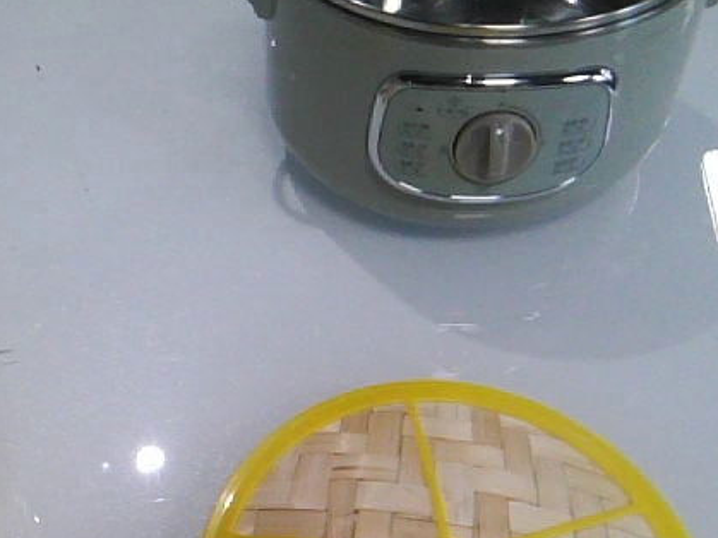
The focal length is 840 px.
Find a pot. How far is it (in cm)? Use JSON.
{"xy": [444, 110], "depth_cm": 41.6}
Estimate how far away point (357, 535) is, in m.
0.368
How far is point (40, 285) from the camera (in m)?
0.509
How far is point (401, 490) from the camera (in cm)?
37.9
